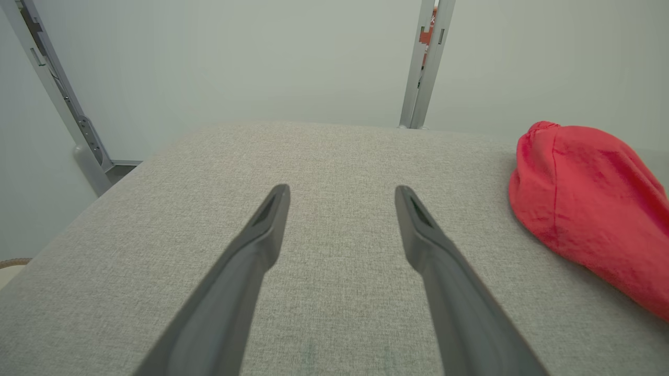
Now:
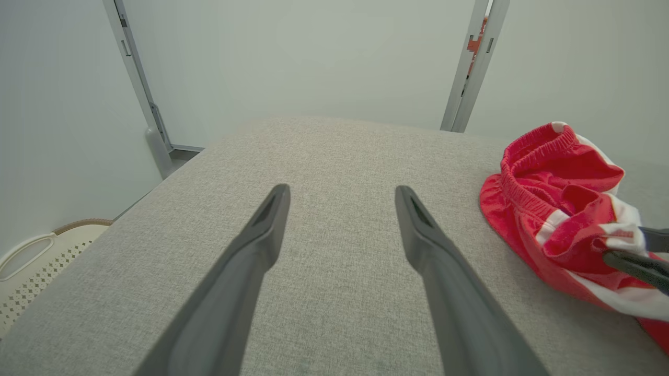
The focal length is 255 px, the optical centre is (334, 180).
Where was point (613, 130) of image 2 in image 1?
[562, 114]
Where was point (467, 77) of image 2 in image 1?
[422, 68]
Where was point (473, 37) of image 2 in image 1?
[424, 29]
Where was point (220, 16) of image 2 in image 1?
[151, 14]
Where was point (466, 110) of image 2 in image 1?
[423, 103]
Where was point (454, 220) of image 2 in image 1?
hidden
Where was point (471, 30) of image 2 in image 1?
[422, 21]
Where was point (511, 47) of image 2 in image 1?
[462, 37]
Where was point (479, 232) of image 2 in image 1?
hidden
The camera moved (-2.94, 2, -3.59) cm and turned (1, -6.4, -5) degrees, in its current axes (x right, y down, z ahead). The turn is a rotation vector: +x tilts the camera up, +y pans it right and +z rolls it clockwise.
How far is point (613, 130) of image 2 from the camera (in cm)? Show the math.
In image 1: (562, 114)
Lens distortion: too large to triangulate
Estimated depth ~ 68.0 cm
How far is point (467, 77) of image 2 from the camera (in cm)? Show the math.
In image 1: (422, 68)
Lens distortion: small
Without the rotation = (422, 68) rotated by (-1, 6.4, 5) degrees = (464, 78)
Parallax in x = 464 - 467 = -3 px, too small to triangulate
Estimated depth ~ 68.3 cm
